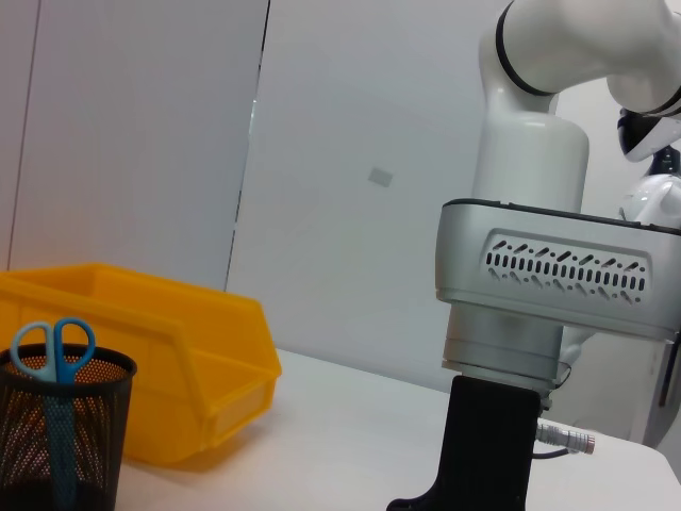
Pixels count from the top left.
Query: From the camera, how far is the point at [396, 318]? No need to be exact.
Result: Roughly 87 centimeters
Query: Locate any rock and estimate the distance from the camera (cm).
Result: No rock in view, so I can't say.
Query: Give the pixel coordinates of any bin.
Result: [159, 352]
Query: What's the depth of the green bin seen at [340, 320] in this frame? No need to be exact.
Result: No green bin in view, so I can't say.
